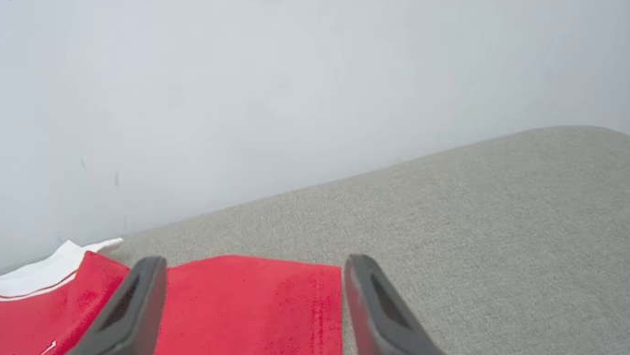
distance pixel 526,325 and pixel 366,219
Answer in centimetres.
15

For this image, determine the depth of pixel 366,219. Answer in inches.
15

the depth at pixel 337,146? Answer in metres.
0.63

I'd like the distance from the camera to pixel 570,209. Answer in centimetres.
36

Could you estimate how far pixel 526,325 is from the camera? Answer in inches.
11

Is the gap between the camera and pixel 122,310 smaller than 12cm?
Yes.

